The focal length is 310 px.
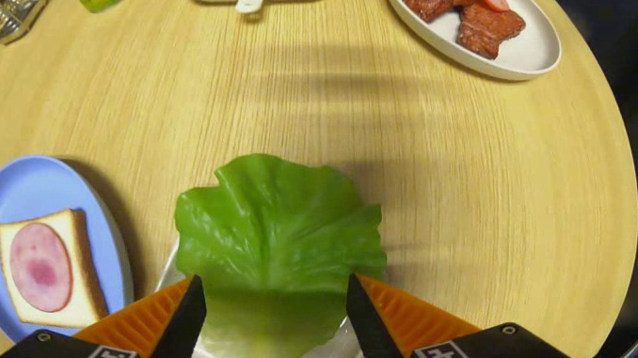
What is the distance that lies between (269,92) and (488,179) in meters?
0.180

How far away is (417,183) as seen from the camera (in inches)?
8.01

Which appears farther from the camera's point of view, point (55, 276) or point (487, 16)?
point (487, 16)

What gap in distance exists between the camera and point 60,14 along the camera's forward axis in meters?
0.248

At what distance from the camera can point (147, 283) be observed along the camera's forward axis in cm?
18.0

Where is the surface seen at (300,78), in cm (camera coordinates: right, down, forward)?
(-1.2, -8.7, 22.2)

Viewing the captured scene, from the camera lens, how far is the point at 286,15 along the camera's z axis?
0.241 m

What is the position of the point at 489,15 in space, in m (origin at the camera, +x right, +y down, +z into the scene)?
(0.174, -0.174, 0.225)

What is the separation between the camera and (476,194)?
0.663 ft

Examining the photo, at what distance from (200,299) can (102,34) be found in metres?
0.319

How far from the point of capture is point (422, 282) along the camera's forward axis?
0.613 feet

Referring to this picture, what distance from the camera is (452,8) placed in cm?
23.8

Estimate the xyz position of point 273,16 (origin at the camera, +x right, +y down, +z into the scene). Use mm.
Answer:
(-37, -168, 240)

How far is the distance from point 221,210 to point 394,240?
0.367 ft

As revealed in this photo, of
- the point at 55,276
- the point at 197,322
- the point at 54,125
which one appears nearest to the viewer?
the point at 197,322

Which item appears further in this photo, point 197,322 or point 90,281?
point 90,281

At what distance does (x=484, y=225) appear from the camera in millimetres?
197

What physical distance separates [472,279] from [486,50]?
0.688 feet

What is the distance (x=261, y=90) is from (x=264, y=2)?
12.0 cm

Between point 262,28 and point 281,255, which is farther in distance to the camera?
point 262,28

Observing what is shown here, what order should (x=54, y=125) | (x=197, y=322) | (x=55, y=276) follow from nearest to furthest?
1. (x=197, y=322)
2. (x=55, y=276)
3. (x=54, y=125)

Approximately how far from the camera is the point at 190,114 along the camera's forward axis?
21.3cm

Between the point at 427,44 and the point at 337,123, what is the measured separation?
0.125 meters
